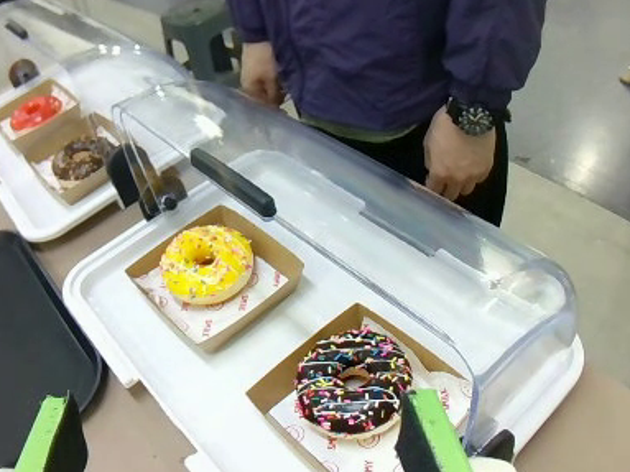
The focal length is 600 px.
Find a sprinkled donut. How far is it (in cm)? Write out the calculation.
Location: (364, 354)
Opposite edges: (297, 397), (410, 369)
Size in pixels = sqrt((410 - 297)^2 + (397 - 369)^2) = 116 px
Physical size ≈ 9.3 cm
Distance from the camera = focal length * physical size / size in pixels = 600 * 9.3 / 116 = 48.1 cm
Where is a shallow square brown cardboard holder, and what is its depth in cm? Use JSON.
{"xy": [265, 245], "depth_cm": 60.9}
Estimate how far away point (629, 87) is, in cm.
209.7
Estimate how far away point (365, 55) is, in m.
0.655
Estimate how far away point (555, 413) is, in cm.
43.8
